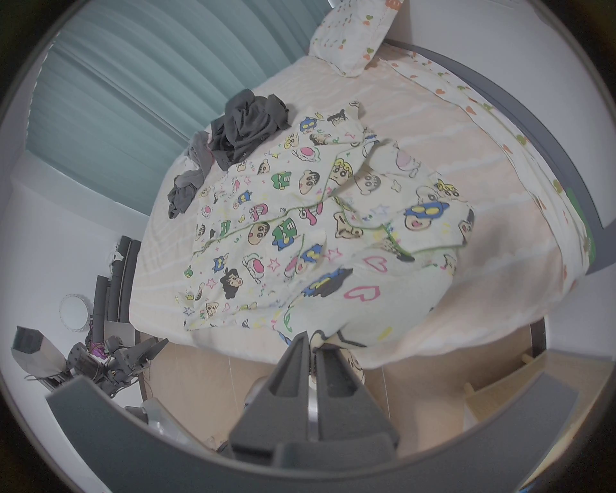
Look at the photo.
Behind pixel (314,153), at a greater camera distance, sits pixel (199,170), by 10 in.
Behind pixel (338,150), at a greater camera distance, sits pixel (156,277), by 12 in.
Behind pixel (426,239), at a greater camera distance, sits pixel (324,258), by 3 in.
